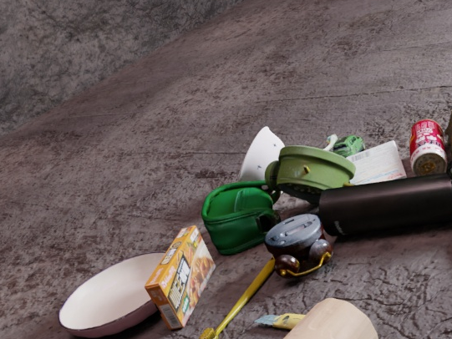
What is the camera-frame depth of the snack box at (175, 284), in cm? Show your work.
Edges: (194, 225), (172, 329)
Actual size across the line of sight ≈ 14.8 cm
Size in pixels = √((194 - 172)² + (329 - 225)²) = 106 px
Focal length ≈ 770 px
Distance = focal length · actual size / size in pixels = 770 · 14.8 / 106 = 107.5 cm
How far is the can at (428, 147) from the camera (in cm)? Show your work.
Edges: (423, 119), (430, 174)
Actual size across the line of sight ≈ 8.4 cm
Size in pixels = √((430 - 423)² + (174 - 119)²) = 55 px
Distance = focal length · actual size / size in pixels = 770 · 8.4 / 55 = 117.6 cm
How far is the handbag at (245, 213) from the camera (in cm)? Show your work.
Edges: (201, 218), (279, 218)
Actual size across the line of sight ≈ 12.1 cm
Size in pixels = 279 - 201 = 78 px
Distance = focal length · actual size / size in pixels = 770 · 12.1 / 78 = 119.4 cm
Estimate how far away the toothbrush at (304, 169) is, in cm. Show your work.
Edges: (265, 173), (344, 172)
Actual size across the line of sight ≈ 13.8 cm
Size in pixels = √((344 - 265)² + (173 - 172)²) = 79 px
Distance = focal length · actual size / size in pixels = 770 · 13.8 / 79 = 134.5 cm
